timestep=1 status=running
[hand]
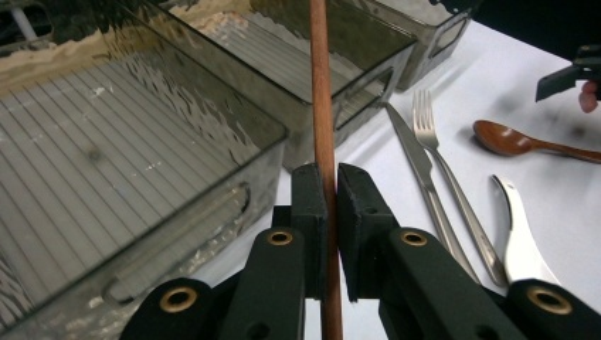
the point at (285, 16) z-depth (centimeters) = 37
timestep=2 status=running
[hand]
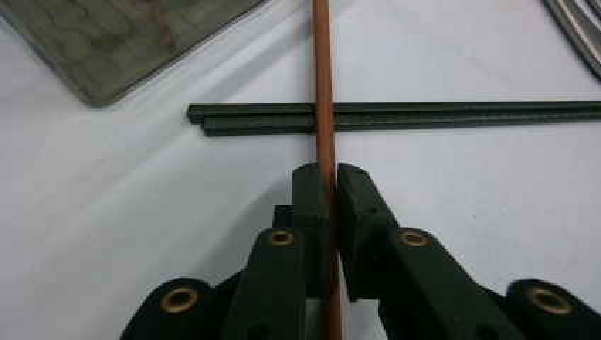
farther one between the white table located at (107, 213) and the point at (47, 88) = point at (47, 88)
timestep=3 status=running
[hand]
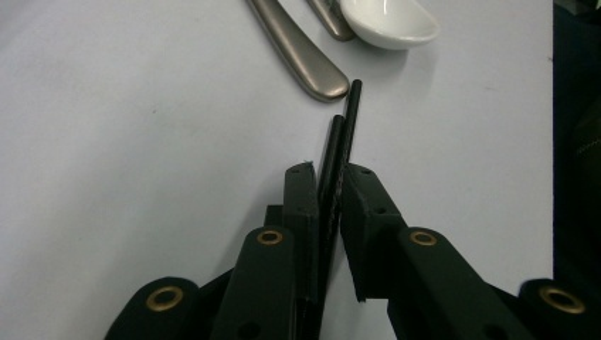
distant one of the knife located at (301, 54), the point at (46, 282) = knife located at (301, 54)
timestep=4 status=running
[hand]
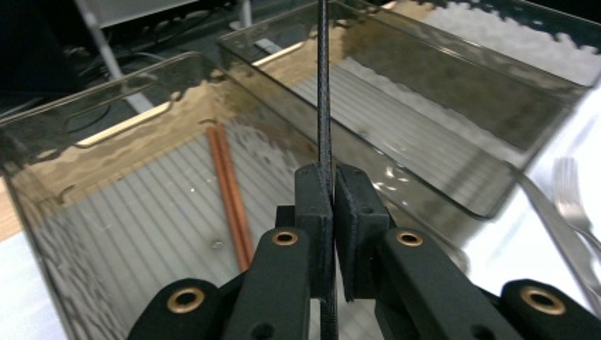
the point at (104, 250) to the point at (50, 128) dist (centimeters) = 10
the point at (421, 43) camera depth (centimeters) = 31
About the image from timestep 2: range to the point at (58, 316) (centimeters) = 10
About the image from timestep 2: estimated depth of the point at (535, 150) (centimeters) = 13
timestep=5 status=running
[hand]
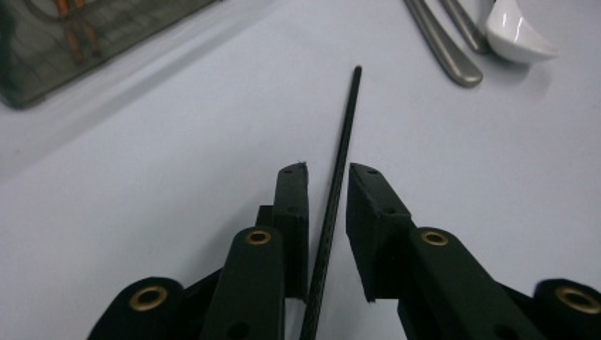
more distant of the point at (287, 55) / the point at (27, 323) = point at (287, 55)
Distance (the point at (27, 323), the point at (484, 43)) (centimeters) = 28
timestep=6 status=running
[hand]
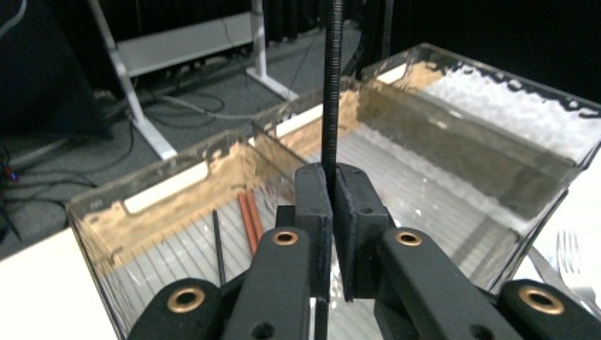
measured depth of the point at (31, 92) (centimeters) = 113
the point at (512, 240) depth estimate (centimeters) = 31
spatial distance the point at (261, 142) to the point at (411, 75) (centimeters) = 33
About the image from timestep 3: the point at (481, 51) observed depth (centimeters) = 16
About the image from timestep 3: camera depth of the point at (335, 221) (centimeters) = 10
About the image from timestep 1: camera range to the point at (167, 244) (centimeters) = 15
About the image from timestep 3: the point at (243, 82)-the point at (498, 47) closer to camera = point at (243, 82)
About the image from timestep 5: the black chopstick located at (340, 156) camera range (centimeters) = 15
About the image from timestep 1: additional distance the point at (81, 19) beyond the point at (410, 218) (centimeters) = 4
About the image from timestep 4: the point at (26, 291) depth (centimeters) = 21
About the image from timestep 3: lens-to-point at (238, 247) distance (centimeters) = 11
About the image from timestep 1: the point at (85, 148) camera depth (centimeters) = 24
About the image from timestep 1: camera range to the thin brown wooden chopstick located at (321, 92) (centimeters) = 11
